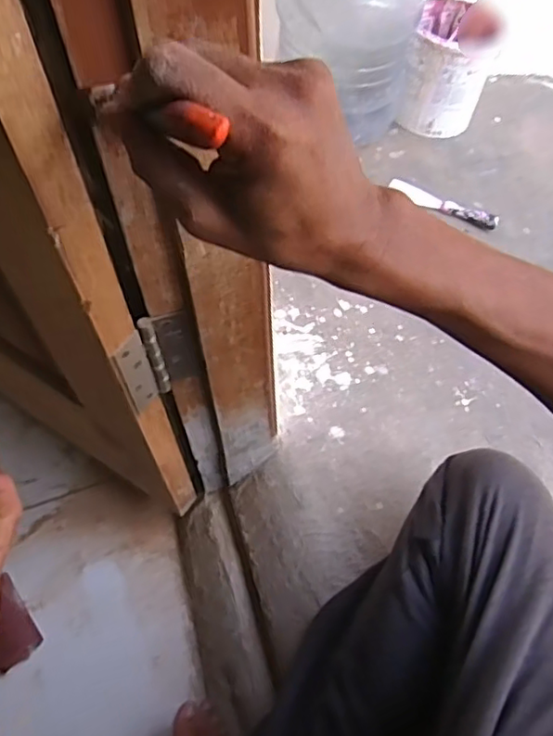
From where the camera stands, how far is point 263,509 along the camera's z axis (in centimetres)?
76.1

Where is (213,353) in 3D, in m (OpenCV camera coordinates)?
(-0.057, -0.014, 0.553)

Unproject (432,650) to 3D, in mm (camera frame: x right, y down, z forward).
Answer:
(142, 255, 549)

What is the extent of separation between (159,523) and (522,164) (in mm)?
916

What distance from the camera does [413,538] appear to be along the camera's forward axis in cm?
61.3

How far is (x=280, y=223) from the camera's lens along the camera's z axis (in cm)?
24.2

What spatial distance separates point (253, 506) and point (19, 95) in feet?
1.89

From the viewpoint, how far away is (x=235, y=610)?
75.9 cm

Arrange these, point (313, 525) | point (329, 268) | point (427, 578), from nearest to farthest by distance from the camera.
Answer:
1. point (329, 268)
2. point (427, 578)
3. point (313, 525)

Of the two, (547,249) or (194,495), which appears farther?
(547,249)

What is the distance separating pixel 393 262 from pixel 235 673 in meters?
0.62

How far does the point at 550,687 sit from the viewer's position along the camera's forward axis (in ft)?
1.63

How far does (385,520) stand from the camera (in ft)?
2.38

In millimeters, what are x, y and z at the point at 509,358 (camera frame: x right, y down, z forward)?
(123, -5, 309)

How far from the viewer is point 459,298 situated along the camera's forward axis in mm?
283

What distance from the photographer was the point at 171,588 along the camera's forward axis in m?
0.82

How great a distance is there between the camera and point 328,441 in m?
0.78

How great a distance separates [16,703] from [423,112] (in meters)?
1.11

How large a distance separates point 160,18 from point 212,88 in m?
0.12

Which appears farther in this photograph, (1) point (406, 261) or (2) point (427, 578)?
(2) point (427, 578)

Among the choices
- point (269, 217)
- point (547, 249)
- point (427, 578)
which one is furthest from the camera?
point (547, 249)

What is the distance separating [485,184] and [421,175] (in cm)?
12.2

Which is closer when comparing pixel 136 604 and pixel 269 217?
pixel 269 217
